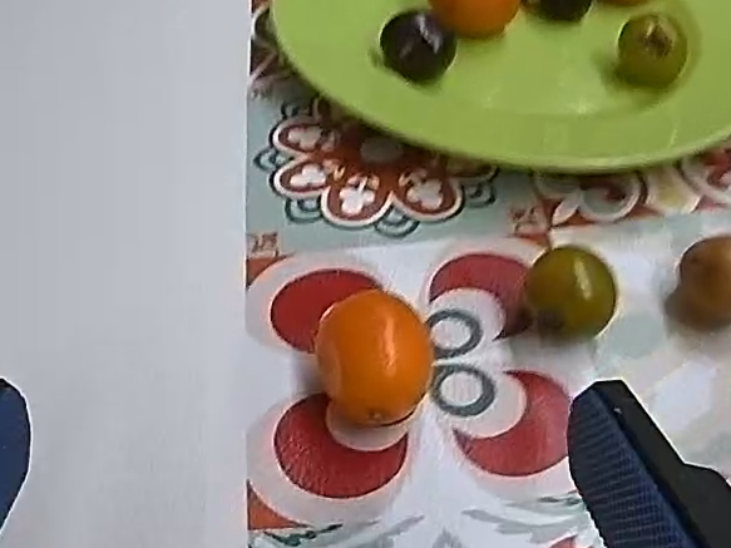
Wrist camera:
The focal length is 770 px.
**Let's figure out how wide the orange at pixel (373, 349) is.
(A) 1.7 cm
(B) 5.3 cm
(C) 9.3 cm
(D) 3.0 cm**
D

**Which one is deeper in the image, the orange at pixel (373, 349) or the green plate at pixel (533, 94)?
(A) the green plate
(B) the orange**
A

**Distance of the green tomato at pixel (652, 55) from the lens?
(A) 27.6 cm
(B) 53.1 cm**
A

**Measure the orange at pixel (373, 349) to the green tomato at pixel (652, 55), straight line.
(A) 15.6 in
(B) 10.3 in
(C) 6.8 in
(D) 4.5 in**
C

